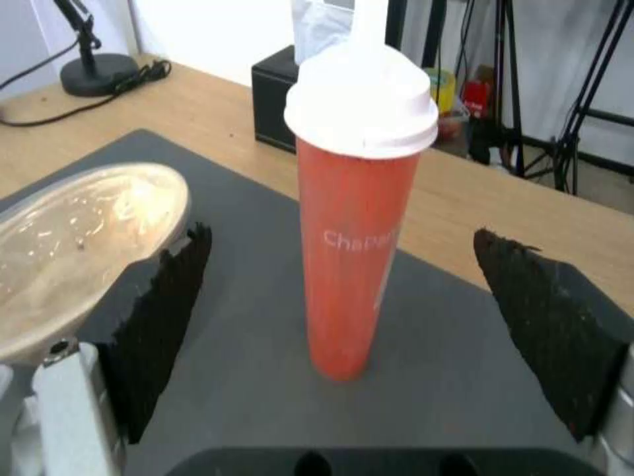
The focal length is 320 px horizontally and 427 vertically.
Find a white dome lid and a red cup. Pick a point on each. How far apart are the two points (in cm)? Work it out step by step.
White dome lid: at (360, 101), depth ≈ 16.7 cm
Red cup: at (353, 197), depth ≈ 17.5 cm
Offset in the image plane ≈ 3.7 cm
Depth offset = 17.5 - 16.7 = 0.8 cm
Distance = √(offset in the image plane² + depth offset²) = √(3.7² + 0.8²) = 3.8 cm
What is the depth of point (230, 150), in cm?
53.3
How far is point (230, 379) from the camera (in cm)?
28.4
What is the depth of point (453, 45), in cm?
159.9
